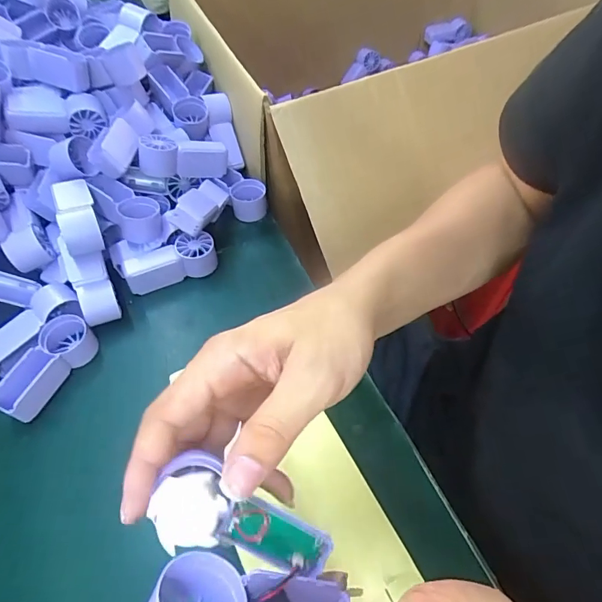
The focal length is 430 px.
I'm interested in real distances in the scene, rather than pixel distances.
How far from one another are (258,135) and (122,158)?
142 millimetres

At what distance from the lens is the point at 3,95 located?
1.405 feet

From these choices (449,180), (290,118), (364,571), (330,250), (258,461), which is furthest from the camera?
(449,180)

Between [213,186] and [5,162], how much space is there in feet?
0.658

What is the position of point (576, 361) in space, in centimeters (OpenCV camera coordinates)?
(17.6, 3.8, 27.3)

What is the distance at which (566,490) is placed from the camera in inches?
11.47

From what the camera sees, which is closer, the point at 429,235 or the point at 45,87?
the point at 429,235

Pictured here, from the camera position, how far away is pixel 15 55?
17.63 inches

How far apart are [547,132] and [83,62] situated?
0.449m

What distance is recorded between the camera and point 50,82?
0.458m

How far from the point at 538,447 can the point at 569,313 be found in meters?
0.100

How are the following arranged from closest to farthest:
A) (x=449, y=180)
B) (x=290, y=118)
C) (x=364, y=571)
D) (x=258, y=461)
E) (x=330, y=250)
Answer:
(x=258, y=461) < (x=364, y=571) < (x=290, y=118) < (x=330, y=250) < (x=449, y=180)

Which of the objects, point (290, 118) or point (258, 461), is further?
point (290, 118)

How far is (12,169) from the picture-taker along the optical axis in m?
0.423

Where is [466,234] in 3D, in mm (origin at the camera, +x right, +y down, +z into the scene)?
(124, -50, 321)

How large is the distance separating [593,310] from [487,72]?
1.049 feet

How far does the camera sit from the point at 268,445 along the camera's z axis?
0.623ft

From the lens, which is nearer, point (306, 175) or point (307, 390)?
point (307, 390)

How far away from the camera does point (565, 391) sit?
0.283m

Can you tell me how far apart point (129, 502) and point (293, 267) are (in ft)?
0.980

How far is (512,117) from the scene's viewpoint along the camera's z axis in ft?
1.079

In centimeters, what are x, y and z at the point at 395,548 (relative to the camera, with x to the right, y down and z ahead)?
(6.8, 17.8, 30.7)

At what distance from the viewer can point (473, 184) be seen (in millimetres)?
360
